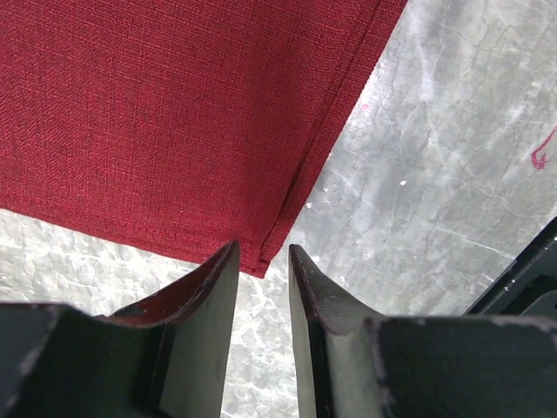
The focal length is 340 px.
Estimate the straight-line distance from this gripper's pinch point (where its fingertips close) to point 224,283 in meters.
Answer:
0.043

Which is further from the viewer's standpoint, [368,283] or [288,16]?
[368,283]

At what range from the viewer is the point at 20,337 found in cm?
3.2

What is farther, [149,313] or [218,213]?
[218,213]

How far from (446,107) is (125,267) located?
17.6 cm

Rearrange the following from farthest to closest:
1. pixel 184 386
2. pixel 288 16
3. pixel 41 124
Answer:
pixel 41 124, pixel 288 16, pixel 184 386

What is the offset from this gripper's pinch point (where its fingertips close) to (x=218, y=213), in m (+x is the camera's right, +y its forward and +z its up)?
(-0.023, 0.016, 0.016)

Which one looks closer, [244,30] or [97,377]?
[97,377]

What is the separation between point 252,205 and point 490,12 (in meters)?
0.118

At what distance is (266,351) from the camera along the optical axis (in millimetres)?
227

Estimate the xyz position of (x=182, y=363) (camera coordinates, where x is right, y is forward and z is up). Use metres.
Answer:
(-0.018, 0.064, -0.029)

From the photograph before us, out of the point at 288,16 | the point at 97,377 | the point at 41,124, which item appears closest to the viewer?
the point at 97,377

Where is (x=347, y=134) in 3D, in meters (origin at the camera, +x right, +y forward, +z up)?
(0.030, 0.144, 0.032)

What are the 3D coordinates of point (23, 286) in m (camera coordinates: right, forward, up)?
(-0.147, 0.195, -0.043)

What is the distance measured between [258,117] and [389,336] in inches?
4.71

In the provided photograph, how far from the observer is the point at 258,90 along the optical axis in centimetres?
13.3

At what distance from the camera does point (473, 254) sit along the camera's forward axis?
0.180 metres

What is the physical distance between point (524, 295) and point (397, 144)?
0.128 m

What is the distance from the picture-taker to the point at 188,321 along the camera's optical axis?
0.068m

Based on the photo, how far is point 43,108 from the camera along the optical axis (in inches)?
5.44

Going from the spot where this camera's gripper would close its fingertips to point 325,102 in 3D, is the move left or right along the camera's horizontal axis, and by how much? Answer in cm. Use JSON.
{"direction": "right", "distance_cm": 2.5}

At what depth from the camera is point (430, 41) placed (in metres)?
0.125

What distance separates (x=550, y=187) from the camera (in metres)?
0.157

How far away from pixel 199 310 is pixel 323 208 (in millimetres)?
99

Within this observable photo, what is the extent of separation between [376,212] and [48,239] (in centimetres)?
16.9

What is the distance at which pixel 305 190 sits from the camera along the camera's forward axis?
15.7 cm

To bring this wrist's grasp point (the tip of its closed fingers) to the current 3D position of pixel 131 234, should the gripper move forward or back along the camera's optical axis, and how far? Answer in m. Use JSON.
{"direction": "forward", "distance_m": 0.022}
